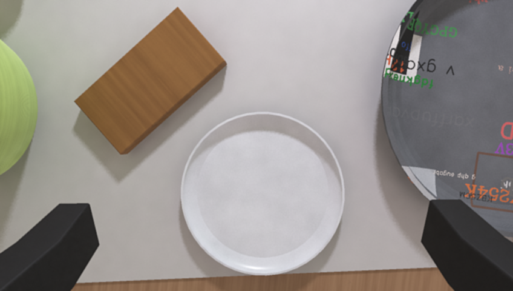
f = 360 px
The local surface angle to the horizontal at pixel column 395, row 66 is 34°.
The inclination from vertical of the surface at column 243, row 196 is 90°.
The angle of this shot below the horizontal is 88°.
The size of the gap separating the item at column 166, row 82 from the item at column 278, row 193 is 3.3 centimetres.
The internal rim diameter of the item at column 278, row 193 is 12.7 centimetres.
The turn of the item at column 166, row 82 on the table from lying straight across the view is 41°.
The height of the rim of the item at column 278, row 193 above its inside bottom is 0.9 centimetres.
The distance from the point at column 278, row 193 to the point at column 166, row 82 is 12.6 centimetres.
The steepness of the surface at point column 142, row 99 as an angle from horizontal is 0°.
